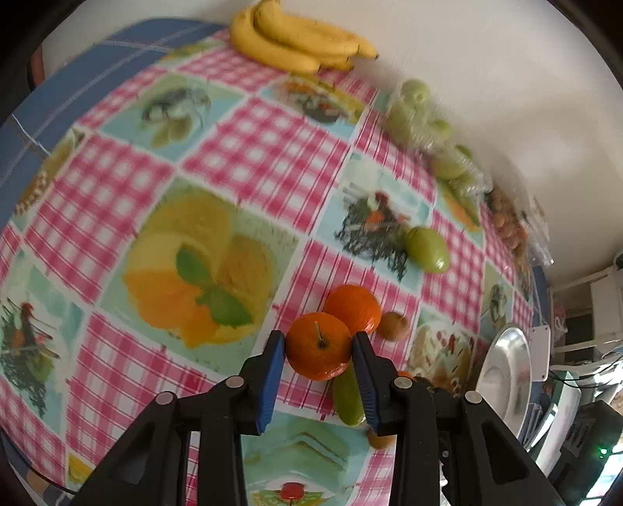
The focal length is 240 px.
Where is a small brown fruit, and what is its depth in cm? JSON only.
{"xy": [393, 326], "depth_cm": 17.7}
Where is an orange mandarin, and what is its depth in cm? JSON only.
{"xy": [319, 345], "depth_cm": 11.1}
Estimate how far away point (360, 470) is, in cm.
15.5
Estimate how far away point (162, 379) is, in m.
0.123
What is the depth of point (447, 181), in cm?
29.0
